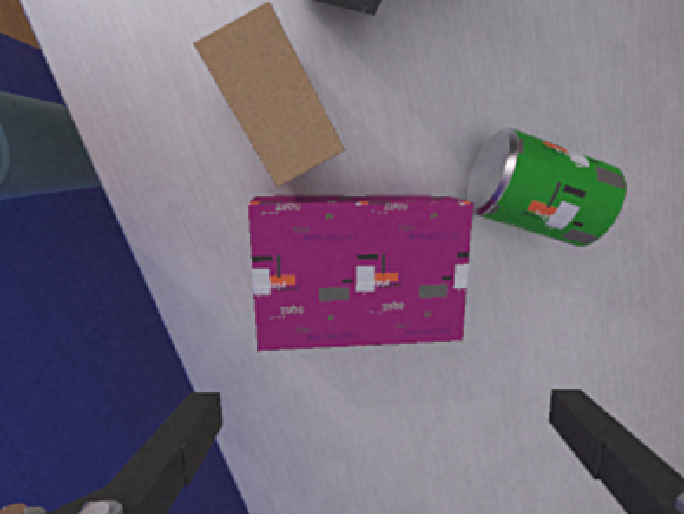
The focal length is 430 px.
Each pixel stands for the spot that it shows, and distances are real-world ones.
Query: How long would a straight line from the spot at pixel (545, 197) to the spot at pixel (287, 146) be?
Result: Approximately 20 centimeters
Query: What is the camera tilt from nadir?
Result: Approximately 14°
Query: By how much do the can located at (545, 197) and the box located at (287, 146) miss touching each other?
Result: Approximately 12 centimeters
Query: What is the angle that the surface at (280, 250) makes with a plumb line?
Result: Approximately 90°
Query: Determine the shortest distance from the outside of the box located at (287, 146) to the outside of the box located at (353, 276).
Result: Approximately 1 centimeter
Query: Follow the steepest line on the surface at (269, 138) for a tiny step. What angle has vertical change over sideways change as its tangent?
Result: Approximately 0°
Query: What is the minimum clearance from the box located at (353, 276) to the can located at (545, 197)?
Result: Approximately 1 centimeter
